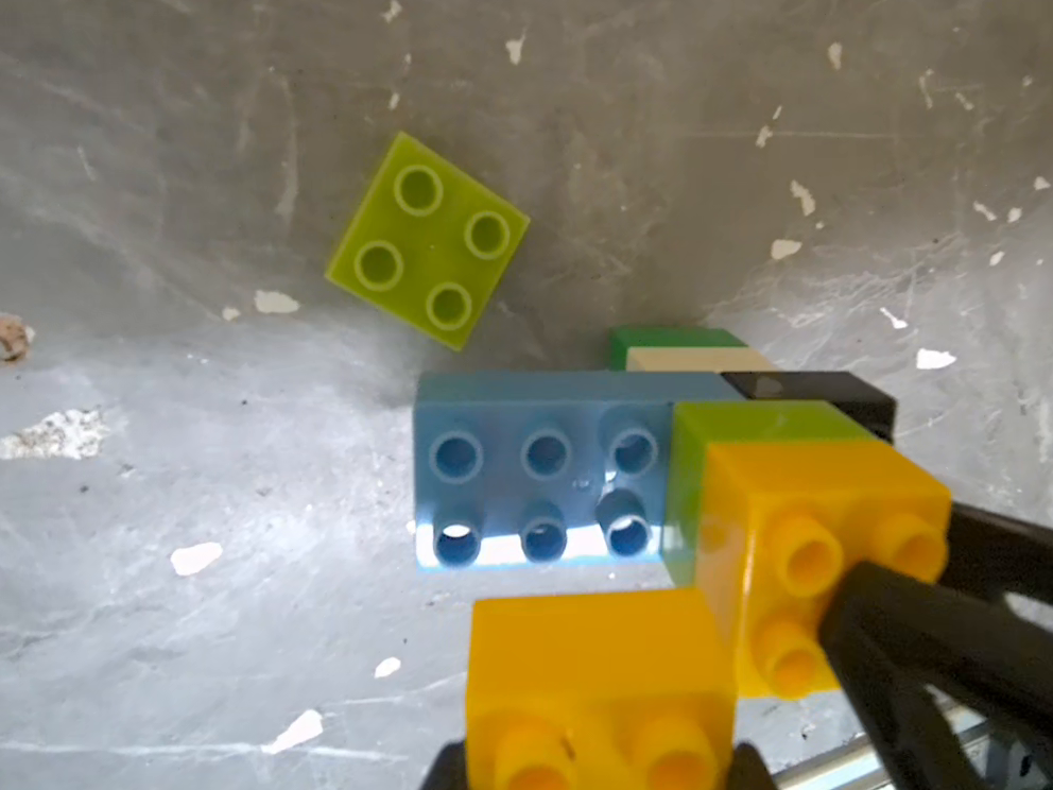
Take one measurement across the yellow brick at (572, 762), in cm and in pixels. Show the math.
True size ≈ 3.1 cm
Opposite edges: (468, 769), (729, 754)
Size in the image = sqrt((729 - 468)^2 + (769 - 754)^2) = 261 px
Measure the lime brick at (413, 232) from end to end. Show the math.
True size ≈ 3.1 cm
Opposite edges: (361, 204), (499, 279)
Size in the image = sqrt((499 - 361)^2 + (279 - 204)^2) = 157 px
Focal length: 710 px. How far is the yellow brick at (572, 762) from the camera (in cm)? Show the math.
Distance from the camera = focal length * true size / size in the image = 710 * 3.1 / 261 = 8.4 cm
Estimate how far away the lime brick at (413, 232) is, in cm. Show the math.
Distance from the camera = focal length * true size / size in the image = 710 * 3.1 / 157 = 14.0 cm
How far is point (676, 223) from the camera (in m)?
0.186
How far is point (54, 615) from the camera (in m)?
0.159
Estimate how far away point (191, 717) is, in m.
0.177
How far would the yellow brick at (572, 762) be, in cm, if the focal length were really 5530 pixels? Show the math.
Distance from the camera = focal length * true size / size in the image = 5530 * 3.1 / 261 = 65.7 cm
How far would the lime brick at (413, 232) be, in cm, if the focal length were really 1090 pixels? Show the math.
Distance from the camera = focal length * true size / size in the image = 1090 * 3.1 / 157 = 21.5 cm
